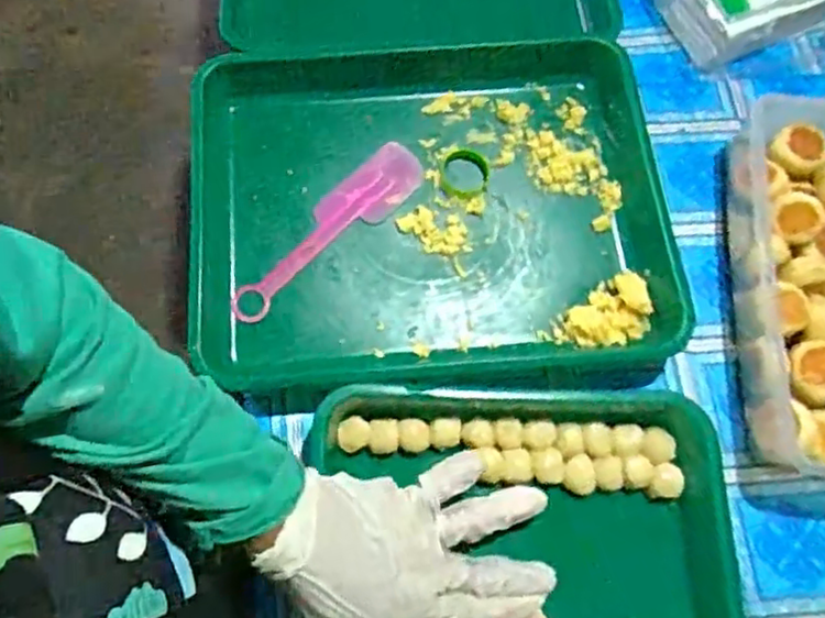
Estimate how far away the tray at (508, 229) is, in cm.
56.9
